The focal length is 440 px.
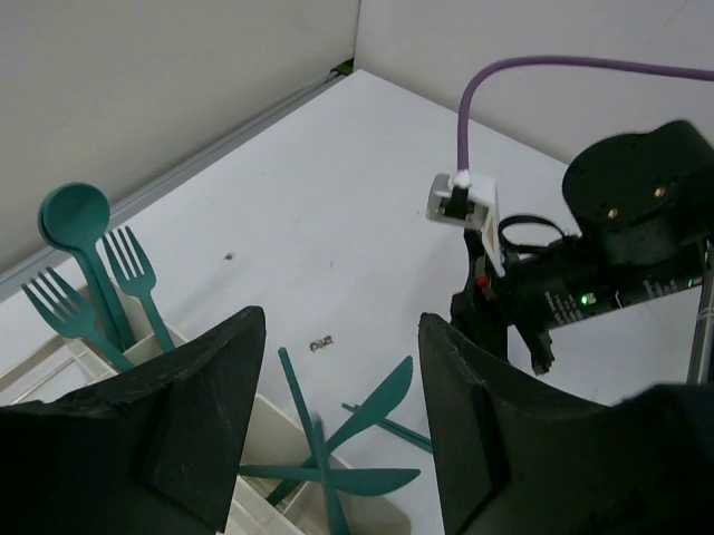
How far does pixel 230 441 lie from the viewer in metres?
0.11

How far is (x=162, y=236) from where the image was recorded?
1.846 ft

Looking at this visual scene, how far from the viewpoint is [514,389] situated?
0.264 feet

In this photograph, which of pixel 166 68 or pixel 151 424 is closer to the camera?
pixel 151 424

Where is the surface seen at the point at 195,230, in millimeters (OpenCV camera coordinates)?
(-213, -54, 577)

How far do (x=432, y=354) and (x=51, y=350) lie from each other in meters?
0.32

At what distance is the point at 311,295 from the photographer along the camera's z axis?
536 millimetres

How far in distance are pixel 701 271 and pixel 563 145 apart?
22.57 inches

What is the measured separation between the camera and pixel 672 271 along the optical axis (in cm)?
26.1

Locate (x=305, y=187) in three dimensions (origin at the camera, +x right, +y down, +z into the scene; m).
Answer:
(-0.077, -0.124, 0.651)

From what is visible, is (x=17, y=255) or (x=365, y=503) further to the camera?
(x=17, y=255)

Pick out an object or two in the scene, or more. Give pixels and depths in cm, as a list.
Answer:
- spoon (73, 217): 28.7 cm

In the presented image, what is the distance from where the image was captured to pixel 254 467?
0.933ft

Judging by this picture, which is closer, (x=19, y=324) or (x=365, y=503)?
(x=365, y=503)

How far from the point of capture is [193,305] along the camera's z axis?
0.51 m

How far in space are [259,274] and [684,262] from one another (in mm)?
428

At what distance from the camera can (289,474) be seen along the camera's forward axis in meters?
0.26

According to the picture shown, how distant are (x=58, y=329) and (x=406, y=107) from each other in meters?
0.71
